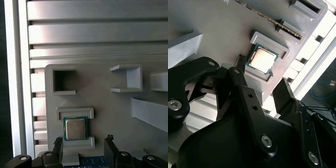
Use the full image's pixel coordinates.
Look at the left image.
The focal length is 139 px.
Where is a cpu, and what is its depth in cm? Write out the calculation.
Location: (75, 128)
Edges: (64, 129), (88, 127)
Size in the image = √((88 - 64)² + (129 - 127)²) = 24 px
True size ≈ 3.8 cm
Distance = focal length · true size / size in the image = 139 · 3.8 / 24 = 22.0 cm
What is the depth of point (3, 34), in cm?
106.3
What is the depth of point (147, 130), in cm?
23.4
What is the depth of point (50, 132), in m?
0.227
